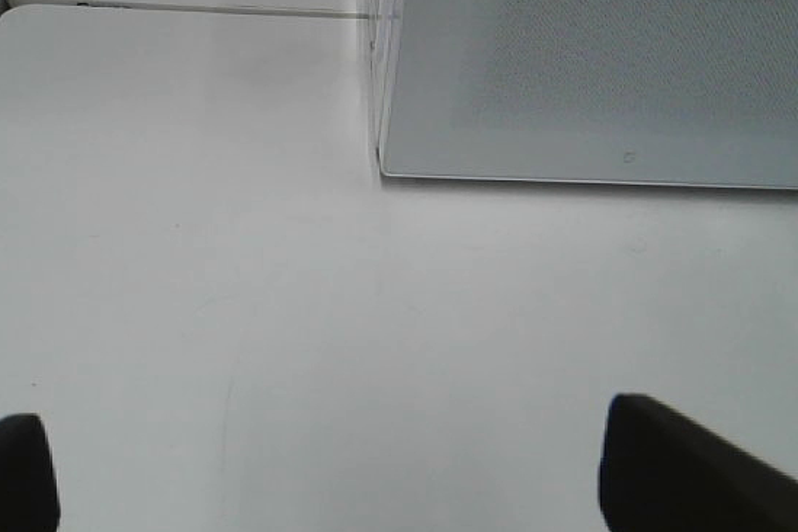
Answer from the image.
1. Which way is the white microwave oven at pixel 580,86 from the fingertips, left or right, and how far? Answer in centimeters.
16.9 cm to the right
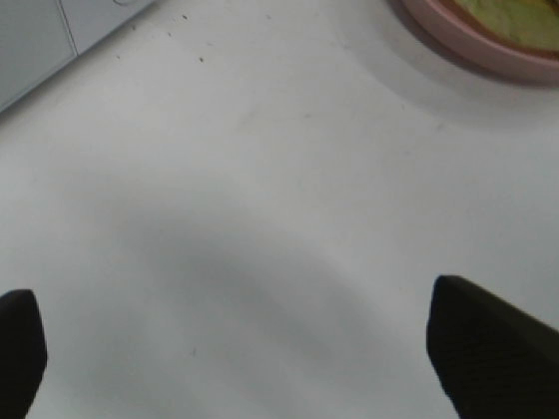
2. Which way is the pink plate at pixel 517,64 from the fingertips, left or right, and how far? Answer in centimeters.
16.6 cm to the right
